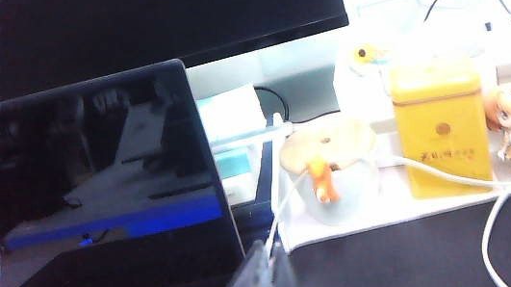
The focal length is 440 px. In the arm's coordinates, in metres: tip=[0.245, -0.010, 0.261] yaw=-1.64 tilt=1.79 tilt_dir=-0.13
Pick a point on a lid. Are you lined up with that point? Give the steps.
Lid: pixel (330, 138)
Spot straight below the gripper: below the image
Gap right in the image ≈ -0.014 m
Gap up in the image ≈ 0.344 m
Image right, in the arm's axes = (cos(yaw), sin(yaw)) = (cos(-1.64), sin(-1.64)) = (-0.069, -0.998)
Image up, in the arm's axes = (-sin(yaw), cos(yaw)) = (0.998, -0.069)
Move = gap right × image right + gap up × image up = -0.014 × (-0.069, -0.998) + 0.344 × (0.998, -0.069) = (0.344, -0.010) m
New position = tip + move = (0.245, -0.010) + (0.344, -0.010) = (0.589, -0.020) m
Length of the move = √(0.344² + (-0.010)²) = 0.344 m
Lined up (within 0.02 m)? 0.344 ≥ 0.02, so no
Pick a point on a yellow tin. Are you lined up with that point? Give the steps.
Yellow tin: pixel (438, 124)
Spot straight below the gripper: below the image
Gap right in the image ≈ 0.094 m
Gap up in the image ≈ 0.315 m
Image right, in the arm's axes = (cos(yaw), sin(yaw)) = (cos(-1.64), sin(-1.64)) = (-0.069, -0.998)
Image up, in the arm's axes = (-sin(yaw), cos(yaw)) = (0.998, -0.069)
Move = gap right × image right + gap up × image up = 0.094 × (-0.069, -0.998) + 0.315 × (0.998, -0.069) = (0.308, -0.116) m
New position = tip + move = (0.245, -0.010) + (0.308, -0.116) = (0.553, -0.126) m
Length of the move = √(0.308² + (-0.116)²) = 0.329 m
Lined up (within 0.02 m)? 0.329 ≥ 0.02, so no
